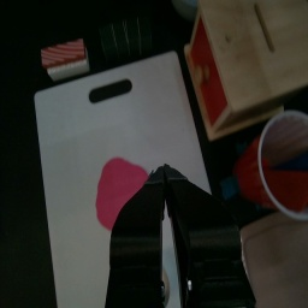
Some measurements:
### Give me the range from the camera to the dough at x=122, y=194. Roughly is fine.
30 cm

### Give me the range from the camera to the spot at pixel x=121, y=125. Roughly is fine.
32 cm

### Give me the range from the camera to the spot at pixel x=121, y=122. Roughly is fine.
32 cm

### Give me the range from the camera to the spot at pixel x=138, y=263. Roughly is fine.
7 cm

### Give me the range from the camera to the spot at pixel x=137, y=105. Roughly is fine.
33 cm

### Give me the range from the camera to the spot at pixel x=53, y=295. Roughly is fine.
28 cm

